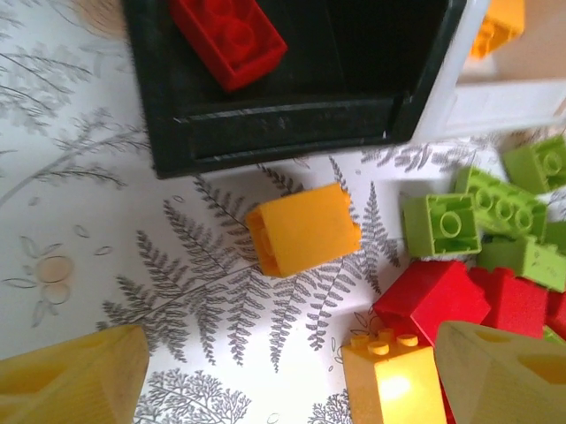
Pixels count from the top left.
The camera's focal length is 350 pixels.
| the white bin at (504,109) lateral side relative to the gripper | right |
| measured fingertip distance to the green bricks | 12.7 cm |
| gripper approach distance the white bin | 12.0 cm |
| distance, fingertips to the loose orange brick | 5.7 cm |
